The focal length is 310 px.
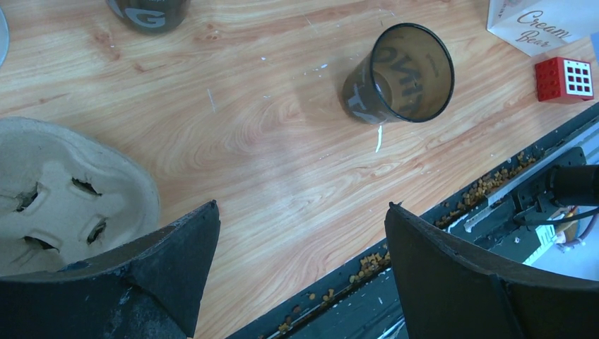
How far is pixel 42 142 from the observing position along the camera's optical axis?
181mm

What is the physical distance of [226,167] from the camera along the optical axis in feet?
0.964

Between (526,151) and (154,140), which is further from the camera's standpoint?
(526,151)

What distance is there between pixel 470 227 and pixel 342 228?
0.674 ft

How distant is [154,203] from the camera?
0.653 ft

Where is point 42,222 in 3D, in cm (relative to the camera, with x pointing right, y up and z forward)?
(-17.7, -3.3, 20.3)

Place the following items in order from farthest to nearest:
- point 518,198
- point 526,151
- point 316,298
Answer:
1. point 526,151
2. point 518,198
3. point 316,298

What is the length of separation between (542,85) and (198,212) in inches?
23.23

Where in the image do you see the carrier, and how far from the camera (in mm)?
(63, 191), 209 mm

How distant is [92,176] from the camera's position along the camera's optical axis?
19.5 cm

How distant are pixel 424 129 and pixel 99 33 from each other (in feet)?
1.199

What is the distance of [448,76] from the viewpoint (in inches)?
11.09

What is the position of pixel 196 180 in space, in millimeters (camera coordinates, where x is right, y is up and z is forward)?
(-100, -7, 282)

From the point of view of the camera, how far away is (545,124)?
1.654 ft

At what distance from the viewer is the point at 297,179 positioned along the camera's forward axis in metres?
0.322

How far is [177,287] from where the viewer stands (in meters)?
0.098

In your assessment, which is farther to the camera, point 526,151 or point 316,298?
point 526,151
